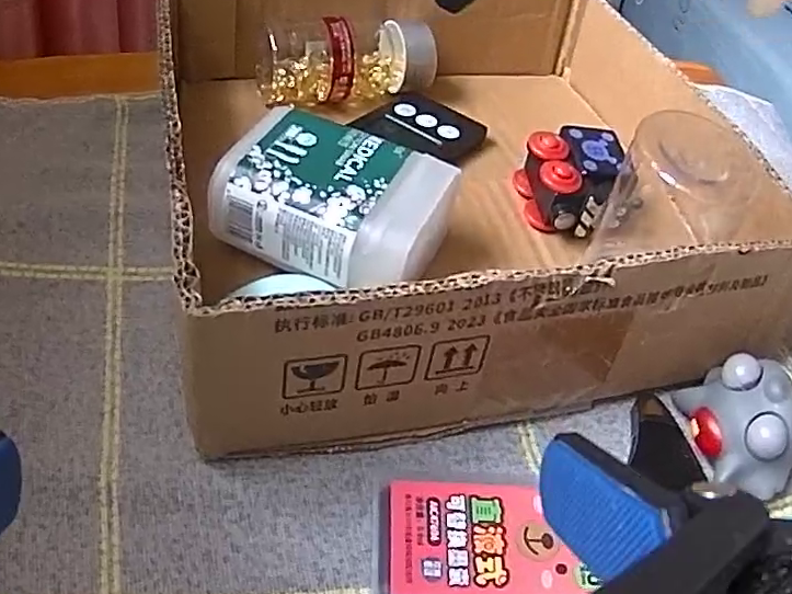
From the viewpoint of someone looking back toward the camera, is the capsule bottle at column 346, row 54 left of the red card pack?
no
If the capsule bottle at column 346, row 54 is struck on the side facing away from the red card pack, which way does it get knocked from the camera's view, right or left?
right
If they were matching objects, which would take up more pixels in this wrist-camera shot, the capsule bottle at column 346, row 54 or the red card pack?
the red card pack
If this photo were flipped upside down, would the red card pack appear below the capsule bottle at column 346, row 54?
no
